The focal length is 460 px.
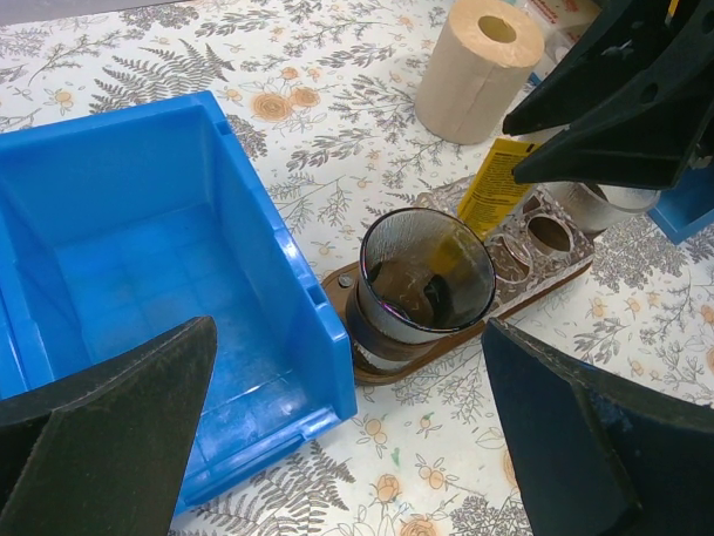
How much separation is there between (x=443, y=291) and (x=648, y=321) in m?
0.285

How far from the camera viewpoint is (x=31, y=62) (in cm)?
43.6

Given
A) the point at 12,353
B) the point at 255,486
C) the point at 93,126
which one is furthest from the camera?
the point at 255,486

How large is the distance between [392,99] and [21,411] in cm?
51.2

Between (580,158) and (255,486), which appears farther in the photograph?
(255,486)

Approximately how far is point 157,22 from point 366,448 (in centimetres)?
48.7

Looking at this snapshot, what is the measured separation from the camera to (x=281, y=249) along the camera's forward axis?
0.903ft

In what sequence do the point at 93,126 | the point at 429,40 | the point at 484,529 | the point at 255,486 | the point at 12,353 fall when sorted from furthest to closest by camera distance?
the point at 429,40
the point at 484,529
the point at 255,486
the point at 93,126
the point at 12,353

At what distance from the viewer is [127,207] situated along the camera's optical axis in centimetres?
35.7

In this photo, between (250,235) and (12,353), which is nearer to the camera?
(12,353)

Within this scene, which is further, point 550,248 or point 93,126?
point 550,248

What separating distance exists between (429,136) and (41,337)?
0.414 metres

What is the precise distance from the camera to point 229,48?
0.506 m

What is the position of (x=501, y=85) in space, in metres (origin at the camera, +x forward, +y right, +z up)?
(0.447, 0.140, 0.177)

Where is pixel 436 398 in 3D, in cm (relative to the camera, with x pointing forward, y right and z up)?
(37.3, 6.5, -10.6)

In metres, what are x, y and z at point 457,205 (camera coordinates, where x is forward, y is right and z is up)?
(0.328, 0.072, 0.044)

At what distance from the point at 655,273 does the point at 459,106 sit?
28.0cm

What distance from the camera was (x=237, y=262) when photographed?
38.3 cm

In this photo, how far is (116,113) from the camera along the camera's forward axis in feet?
0.968

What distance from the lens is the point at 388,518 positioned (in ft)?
1.058

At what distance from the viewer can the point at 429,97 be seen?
1.617ft

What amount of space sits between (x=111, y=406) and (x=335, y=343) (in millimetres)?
175

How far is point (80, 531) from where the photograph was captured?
0.077 meters
